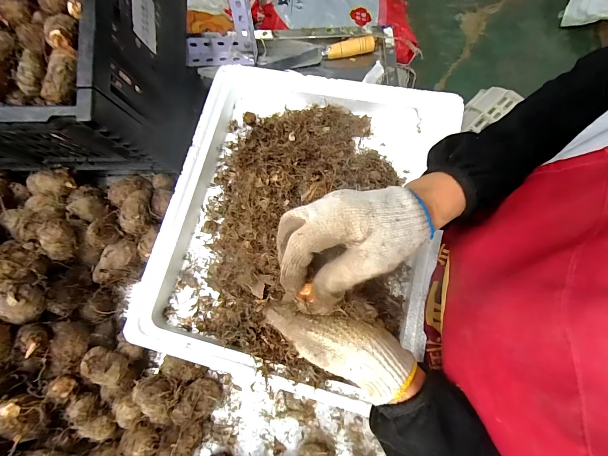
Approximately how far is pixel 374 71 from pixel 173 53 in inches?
13.50

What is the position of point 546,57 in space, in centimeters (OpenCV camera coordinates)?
(100.8, -70.9, 128.6)

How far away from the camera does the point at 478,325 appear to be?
0.220m

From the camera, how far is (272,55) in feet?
1.877

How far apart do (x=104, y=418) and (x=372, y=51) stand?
2.244 ft

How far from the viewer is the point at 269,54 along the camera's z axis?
1.874ft

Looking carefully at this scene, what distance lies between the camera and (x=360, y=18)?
1.092m

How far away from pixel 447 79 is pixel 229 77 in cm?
116.0

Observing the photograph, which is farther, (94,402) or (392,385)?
(94,402)

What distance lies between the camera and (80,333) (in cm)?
40.9

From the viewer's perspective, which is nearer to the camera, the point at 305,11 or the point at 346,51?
the point at 346,51

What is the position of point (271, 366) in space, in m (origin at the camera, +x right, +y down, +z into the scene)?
(-0.040, 0.171, 0.384)

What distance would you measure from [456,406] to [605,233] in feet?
0.520

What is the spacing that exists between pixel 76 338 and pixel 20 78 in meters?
0.345

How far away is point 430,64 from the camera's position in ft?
4.470

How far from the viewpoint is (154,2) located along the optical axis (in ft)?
1.486

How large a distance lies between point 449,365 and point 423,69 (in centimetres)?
143.8

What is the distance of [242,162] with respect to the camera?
1.570 ft

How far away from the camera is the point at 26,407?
36.0cm

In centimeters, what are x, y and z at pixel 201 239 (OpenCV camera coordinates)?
(-15.6, 1.7, 47.3)

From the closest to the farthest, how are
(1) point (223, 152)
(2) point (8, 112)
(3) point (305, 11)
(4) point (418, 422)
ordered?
(4) point (418, 422) < (2) point (8, 112) < (1) point (223, 152) < (3) point (305, 11)

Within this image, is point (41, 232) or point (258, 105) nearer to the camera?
point (41, 232)

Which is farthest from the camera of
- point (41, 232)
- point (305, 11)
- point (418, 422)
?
point (305, 11)
